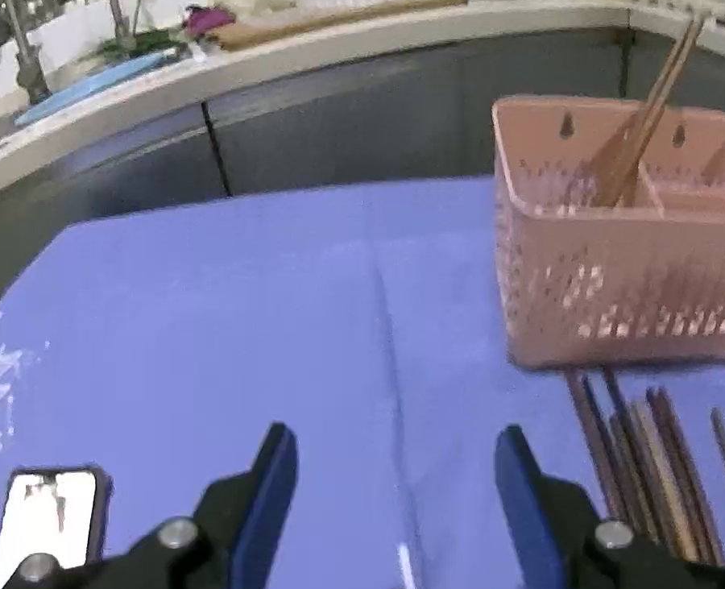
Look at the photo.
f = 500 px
phone position in the image: x=49, y=524
range point x=221, y=391 to point x=701, y=387: 28.2 centimeters
lens-to-point x=218, y=84 distance: 57.0 centimeters
the blue cloth @ x=242, y=330 camera depth: 32.2 centimeters
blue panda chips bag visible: 0
can see the pink basket: 1
